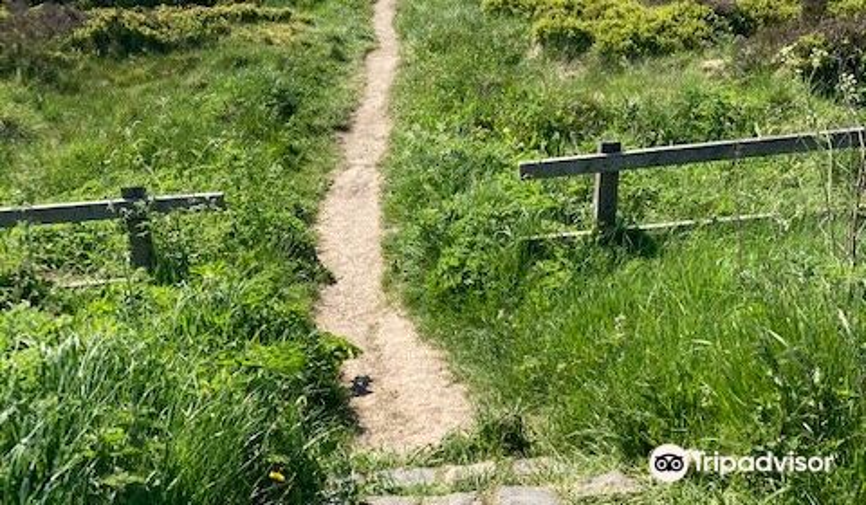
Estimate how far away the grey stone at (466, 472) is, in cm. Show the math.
Opposite edges: (443, 476), (496, 468)
Actual size: about 28.3 cm
Size in the image = sqrt((496 - 443)^2 + (476 - 468)^2) = 54 px
Focal length: about 1000 px
Distance from the camera = focal length * actual size / size in the image = 1000 * 28.3 / 54 = 524.1 cm
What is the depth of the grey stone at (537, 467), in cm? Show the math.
Opposite edges: (511, 467), (556, 464)
Actual size: about 23.9 cm
Size in the image = sqrt((556 - 511)^2 + (467 - 464)^2) = 45 px
Distance from the camera = focal length * actual size / size in the image = 1000 * 23.9 / 45 = 531.1 cm
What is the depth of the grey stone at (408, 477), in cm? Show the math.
Opposite edges: (380, 474), (436, 473)
Actual size: about 30.0 cm
Size in the image = sqrt((436 - 380)^2 + (474 - 473)^2) = 56 px
Distance from the camera = focal length * actual size / size in the image = 1000 * 30.0 / 56 = 535.7 cm
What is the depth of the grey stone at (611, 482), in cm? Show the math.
Opposite edges: (573, 490), (638, 482)
Actual size: about 32.3 cm
Size in the image = sqrt((638 - 573)^2 + (490 - 482)^2) = 65 px
Distance from the camera = focal length * actual size / size in the image = 1000 * 32.3 / 65 = 496.9 cm
